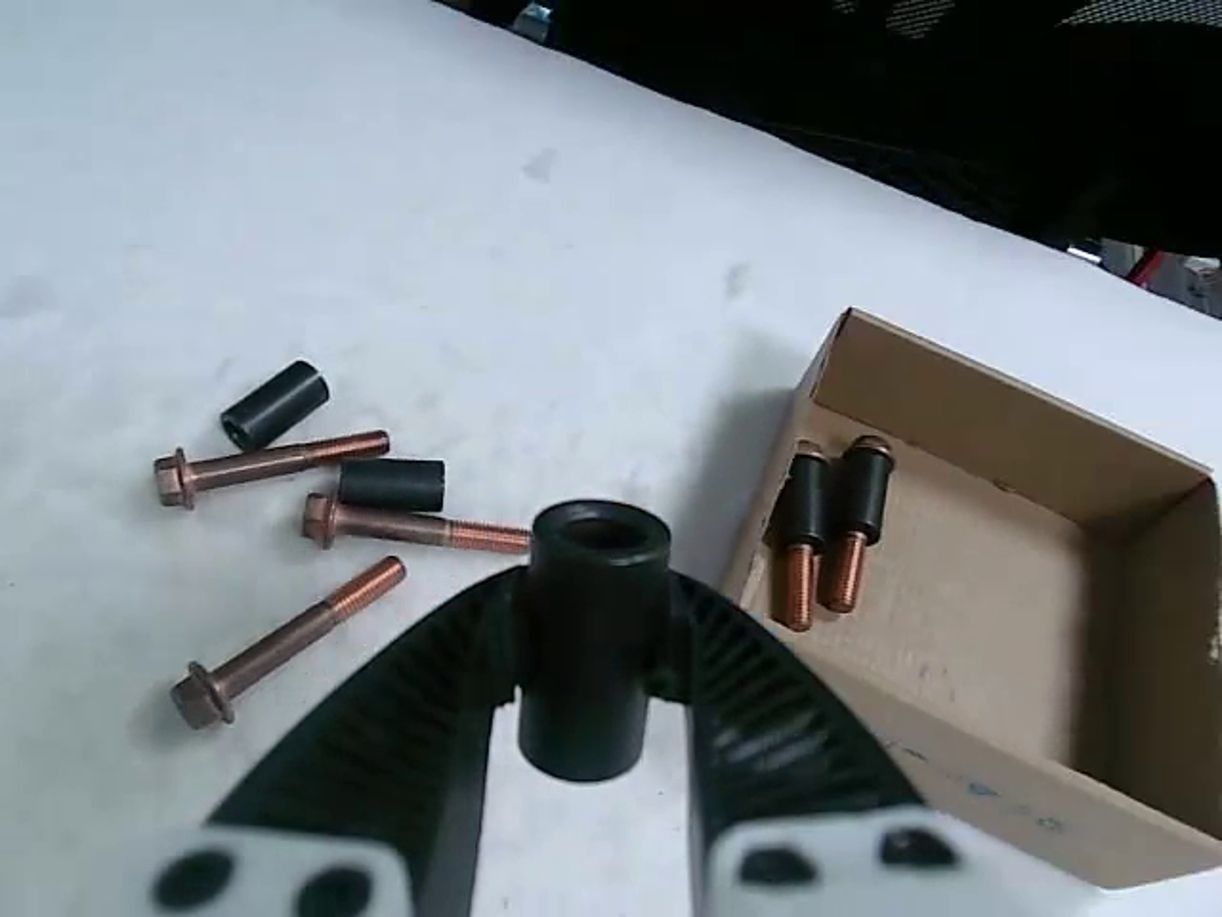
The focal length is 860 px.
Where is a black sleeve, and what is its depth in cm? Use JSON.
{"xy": [598, 564], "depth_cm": 11.6}
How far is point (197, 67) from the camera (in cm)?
39.8
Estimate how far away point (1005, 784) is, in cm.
24.8
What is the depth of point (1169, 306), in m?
0.459
